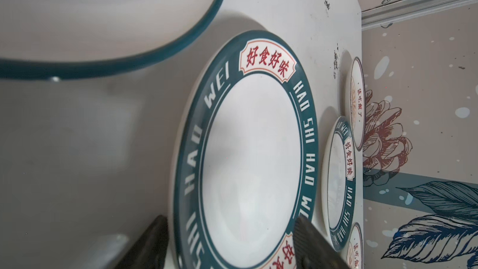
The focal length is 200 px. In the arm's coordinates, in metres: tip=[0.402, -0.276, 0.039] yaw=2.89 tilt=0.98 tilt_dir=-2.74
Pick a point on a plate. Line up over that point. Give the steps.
Plate: at (244, 177)
Where the gripper would land: (202, 215)
Gap right in the image ≈ 0.042 m
Gap up in the image ≈ 0.010 m
Image right, in the arm's axes = (cos(yaw), sin(yaw)) = (cos(2.89), sin(2.89)) = (-0.969, 0.249)
Image up, in the arm's axes = (-sin(yaw), cos(yaw)) = (-0.249, -0.969)
Move = gap right × image right + gap up × image up = 0.042 × (-0.969, 0.249) + 0.010 × (-0.249, -0.969) = (-0.043, 0.001) m
New position = tip + move = (0.402, -0.276) + (-0.043, 0.001) = (0.359, -0.275) m
Length of the move = √((-0.043)² + 0.001²) = 0.043 m
Lined up already (within 0.02 m)? 0.043 ≥ 0.02, so no
